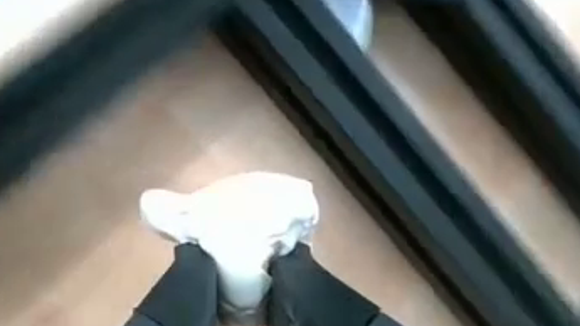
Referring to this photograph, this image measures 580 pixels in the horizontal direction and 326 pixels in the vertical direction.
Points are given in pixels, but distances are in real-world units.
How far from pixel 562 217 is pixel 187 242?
136 mm

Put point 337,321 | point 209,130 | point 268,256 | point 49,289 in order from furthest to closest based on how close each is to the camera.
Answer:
point 209,130 → point 49,289 → point 268,256 → point 337,321

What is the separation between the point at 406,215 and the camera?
16.0 cm

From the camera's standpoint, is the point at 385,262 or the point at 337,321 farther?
the point at 385,262

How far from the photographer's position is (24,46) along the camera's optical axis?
12.7cm

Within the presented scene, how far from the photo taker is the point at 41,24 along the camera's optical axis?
0.13 m

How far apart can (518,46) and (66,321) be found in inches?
6.17

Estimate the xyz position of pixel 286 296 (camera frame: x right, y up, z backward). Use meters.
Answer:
(-0.001, -0.020, -0.083)

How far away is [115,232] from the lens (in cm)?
13.9

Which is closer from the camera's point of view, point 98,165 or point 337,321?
point 337,321

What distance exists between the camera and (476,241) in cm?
16.6

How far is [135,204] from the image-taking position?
5.60 inches

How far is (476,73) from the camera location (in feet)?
0.60

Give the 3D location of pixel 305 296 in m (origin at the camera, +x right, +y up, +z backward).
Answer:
(0.002, -0.020, -0.081)

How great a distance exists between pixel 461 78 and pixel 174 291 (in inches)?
5.24

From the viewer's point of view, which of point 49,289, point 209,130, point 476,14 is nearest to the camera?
point 49,289

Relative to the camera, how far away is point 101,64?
13.3cm

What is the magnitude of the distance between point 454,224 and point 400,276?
22 mm

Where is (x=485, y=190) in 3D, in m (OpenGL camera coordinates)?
(0.059, -0.009, -0.180)

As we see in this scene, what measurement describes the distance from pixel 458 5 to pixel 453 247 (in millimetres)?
72

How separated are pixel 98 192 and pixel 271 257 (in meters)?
0.06

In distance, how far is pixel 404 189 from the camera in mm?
159

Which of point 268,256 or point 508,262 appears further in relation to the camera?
point 508,262
